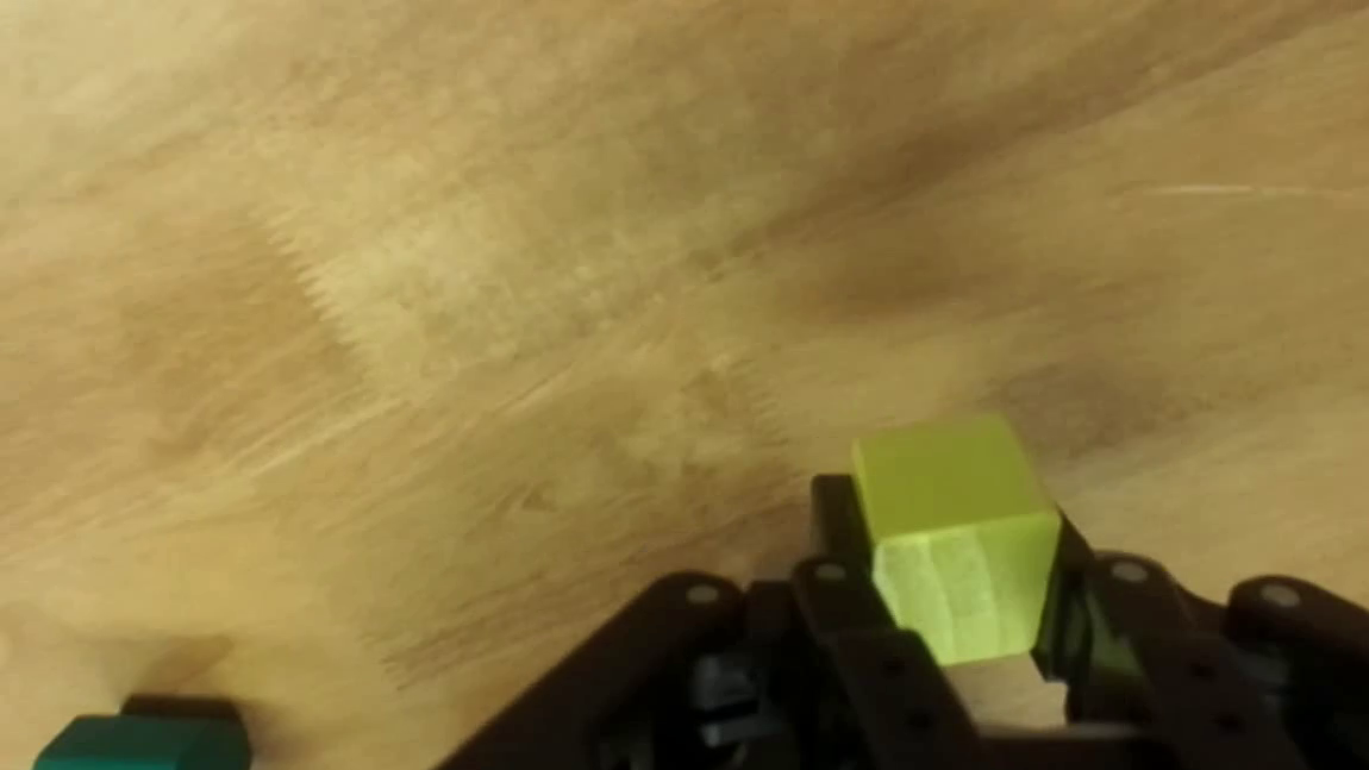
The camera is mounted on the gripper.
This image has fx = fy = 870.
1. Camera distance of the yellow block located at (967, 588)?
14.1 cm
2. How much is the width of the yellow block located at (967, 588)?
3.1 cm
